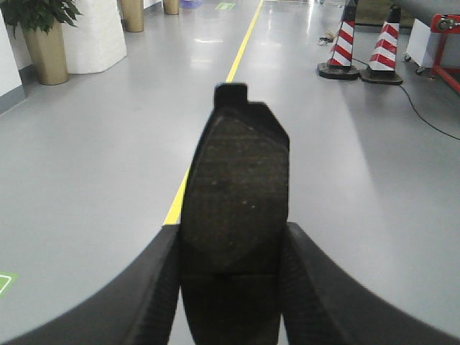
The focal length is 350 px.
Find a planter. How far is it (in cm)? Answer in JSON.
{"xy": [47, 52], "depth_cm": 287.4}
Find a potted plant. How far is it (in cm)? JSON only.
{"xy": [40, 17], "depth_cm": 270.7}
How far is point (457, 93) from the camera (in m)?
3.12
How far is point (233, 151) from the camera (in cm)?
11.9
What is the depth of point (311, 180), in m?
1.96
